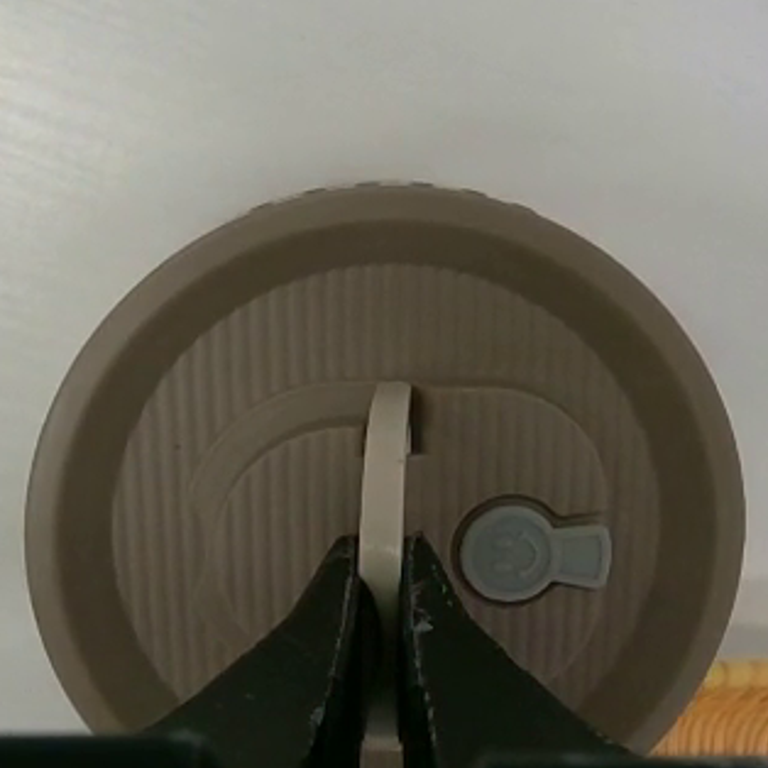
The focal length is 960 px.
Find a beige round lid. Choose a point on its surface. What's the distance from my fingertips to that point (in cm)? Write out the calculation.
Where the fingertips would meet: at (379, 561), depth ≈ 14.9 cm
Beige round lid: at (194, 490), depth ≈ 15.6 cm
Ahead = object depth - fingertip depth = 15.6 - 14.9 = 0.7 cm
Right of the fingertips ≈ -3.0 cm
Down from the fingertips ≈ -1.1 cm
Distance = sqrt(ahead^2 + right^2 + down^2) = sqrt(0.7^2 + (-3.0)^2 + (-1.1)^2) = 3.3 cm
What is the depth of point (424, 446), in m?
0.159
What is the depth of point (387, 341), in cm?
15.8
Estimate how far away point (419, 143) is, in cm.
20.6
